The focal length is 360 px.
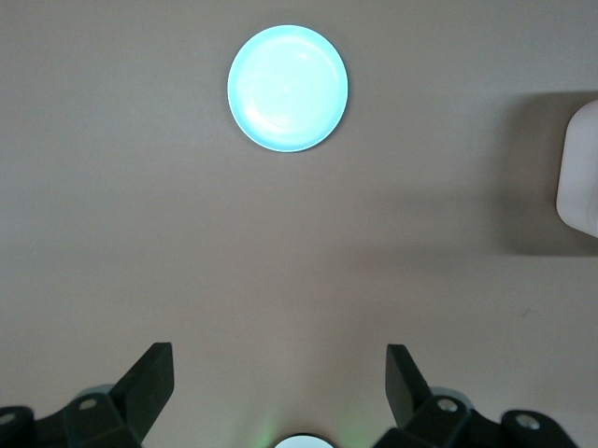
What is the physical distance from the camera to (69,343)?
687 millimetres

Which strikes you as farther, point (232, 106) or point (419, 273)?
point (419, 273)

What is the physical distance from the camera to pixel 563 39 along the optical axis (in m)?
0.53

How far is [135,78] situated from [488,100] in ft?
1.82

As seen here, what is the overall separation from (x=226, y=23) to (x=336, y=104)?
21.0cm

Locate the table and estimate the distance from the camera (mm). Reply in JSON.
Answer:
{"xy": [280, 383], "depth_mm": 678}

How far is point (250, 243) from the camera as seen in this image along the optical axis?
62.4cm

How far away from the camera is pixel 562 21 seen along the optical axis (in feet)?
1.72

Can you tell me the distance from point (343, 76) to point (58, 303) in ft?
2.13

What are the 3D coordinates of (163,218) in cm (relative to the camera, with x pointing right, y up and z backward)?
(-23.8, 1.6, -62.4)

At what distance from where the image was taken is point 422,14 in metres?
0.53

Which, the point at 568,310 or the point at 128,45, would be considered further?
the point at 568,310

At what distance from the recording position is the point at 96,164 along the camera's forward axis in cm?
61.1

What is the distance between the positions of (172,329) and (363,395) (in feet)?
1.23

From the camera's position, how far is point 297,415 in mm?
691

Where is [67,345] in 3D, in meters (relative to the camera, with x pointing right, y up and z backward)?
(-0.449, -0.226, -0.688)

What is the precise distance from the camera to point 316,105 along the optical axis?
56.4cm
